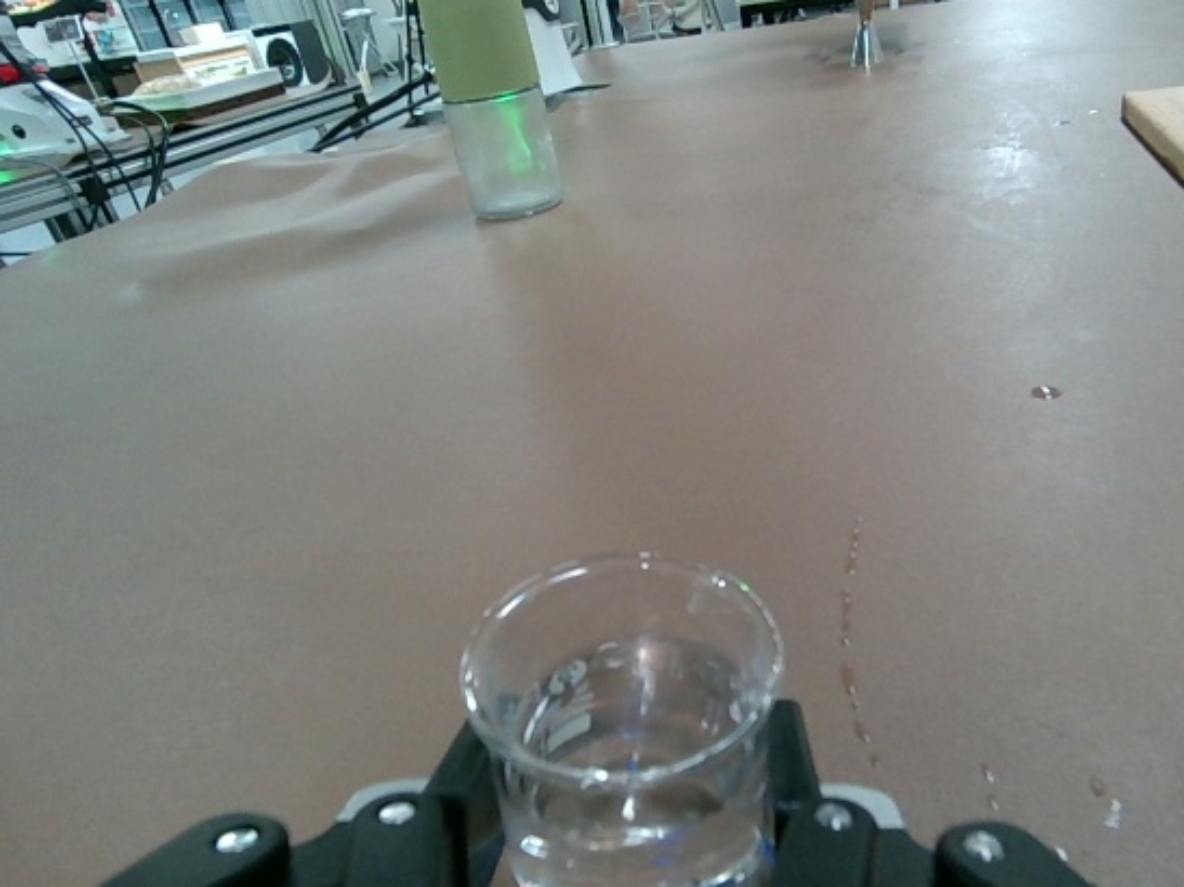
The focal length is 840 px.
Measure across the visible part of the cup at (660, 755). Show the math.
Real size ≈ 4.3 cm
Edge pixels: (492, 755), (765, 755)
Size in the image = 765 - 492 = 273 px
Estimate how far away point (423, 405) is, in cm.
35.2
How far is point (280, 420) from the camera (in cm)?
35.9
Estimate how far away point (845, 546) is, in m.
0.234
